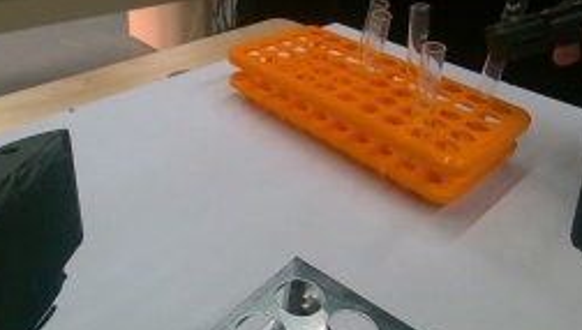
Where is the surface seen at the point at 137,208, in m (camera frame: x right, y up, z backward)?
(-0.105, -0.030, -0.340)

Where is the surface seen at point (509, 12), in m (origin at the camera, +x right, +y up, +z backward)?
(0.165, 0.116, -0.380)

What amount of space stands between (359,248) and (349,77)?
164mm

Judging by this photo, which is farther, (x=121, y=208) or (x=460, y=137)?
(x=460, y=137)

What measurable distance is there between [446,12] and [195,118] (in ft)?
3.063

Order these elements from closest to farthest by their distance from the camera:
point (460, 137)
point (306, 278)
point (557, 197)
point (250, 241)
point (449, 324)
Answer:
point (306, 278) → point (449, 324) → point (250, 241) → point (460, 137) → point (557, 197)

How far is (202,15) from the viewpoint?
1.907 m

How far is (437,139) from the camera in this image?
1.176ft

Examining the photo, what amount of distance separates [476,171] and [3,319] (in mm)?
344

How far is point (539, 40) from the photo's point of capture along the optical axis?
0.368m

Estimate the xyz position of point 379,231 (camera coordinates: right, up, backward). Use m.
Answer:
(0.060, -0.045, -0.344)

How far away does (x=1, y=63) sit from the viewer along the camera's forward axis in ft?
6.592

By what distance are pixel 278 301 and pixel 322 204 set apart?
172mm

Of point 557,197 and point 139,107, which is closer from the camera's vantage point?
point 557,197

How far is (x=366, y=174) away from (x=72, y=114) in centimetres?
25.9

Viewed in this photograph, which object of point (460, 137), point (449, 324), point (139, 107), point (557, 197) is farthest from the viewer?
point (139, 107)

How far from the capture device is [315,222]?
0.347 m

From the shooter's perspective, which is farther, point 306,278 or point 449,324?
point 449,324

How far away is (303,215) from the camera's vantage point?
0.352 meters

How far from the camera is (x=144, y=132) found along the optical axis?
419mm

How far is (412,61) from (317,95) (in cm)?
10.2

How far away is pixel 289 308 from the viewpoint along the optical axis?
19.9cm

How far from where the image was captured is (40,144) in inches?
3.17
